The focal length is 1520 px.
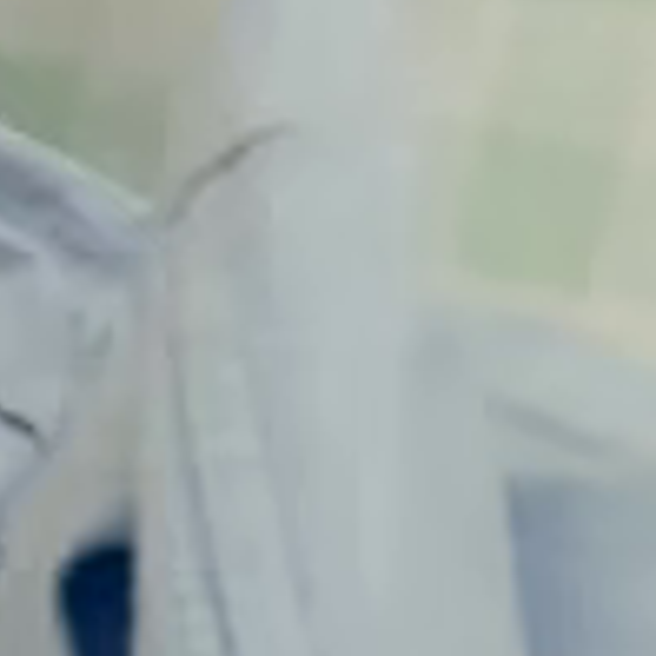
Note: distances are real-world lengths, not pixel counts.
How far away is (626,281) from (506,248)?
3.5 centimetres

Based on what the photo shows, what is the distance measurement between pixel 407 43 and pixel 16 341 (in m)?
0.142

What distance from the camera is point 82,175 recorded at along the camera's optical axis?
453mm

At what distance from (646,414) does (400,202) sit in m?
0.093

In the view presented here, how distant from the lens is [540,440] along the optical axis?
0.442 m

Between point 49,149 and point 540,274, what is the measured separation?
149 mm

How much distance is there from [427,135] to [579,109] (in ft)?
0.141

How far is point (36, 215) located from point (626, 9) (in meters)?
0.176

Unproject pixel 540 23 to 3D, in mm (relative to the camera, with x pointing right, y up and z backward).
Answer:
(59, 85, -455)

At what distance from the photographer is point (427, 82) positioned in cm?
45.6

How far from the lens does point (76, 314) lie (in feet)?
1.466

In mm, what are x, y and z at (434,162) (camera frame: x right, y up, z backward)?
(30, 47, -455)

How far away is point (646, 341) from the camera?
0.448m

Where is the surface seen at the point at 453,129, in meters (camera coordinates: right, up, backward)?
(0.035, 0.056, -0.455)

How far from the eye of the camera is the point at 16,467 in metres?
0.441

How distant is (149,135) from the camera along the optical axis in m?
0.460

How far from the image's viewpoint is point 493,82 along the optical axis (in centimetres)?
45.5

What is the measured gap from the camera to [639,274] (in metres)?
0.449
